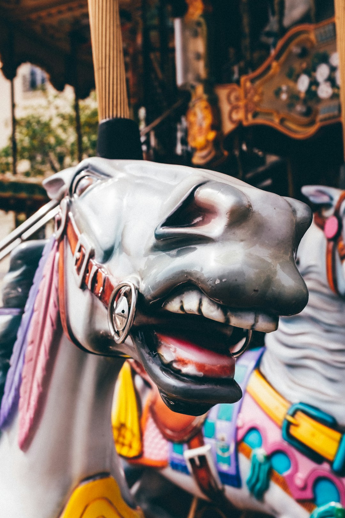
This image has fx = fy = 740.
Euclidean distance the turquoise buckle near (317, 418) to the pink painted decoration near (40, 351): 687 mm
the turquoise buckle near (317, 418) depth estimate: 1463 mm
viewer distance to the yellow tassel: 1648 mm
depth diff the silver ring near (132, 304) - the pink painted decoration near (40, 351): -166 mm
